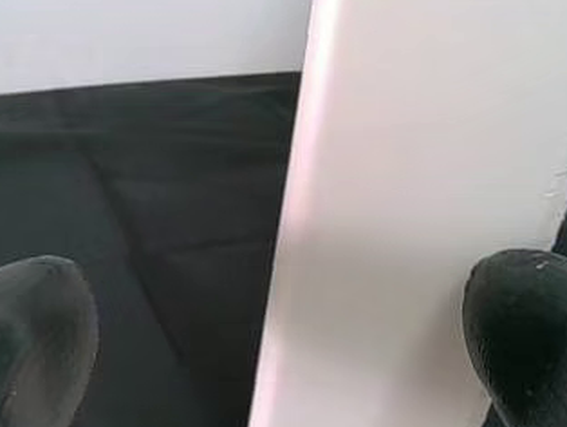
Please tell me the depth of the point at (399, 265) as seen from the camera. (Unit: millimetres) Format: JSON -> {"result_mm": 104}
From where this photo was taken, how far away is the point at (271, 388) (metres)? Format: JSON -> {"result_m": 0.116}
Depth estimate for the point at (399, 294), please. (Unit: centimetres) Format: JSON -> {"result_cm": 10.6}
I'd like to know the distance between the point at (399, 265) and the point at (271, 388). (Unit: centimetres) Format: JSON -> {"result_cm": 2.9}
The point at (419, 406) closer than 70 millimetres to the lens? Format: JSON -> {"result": false}
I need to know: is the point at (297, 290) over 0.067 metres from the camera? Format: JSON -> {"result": true}
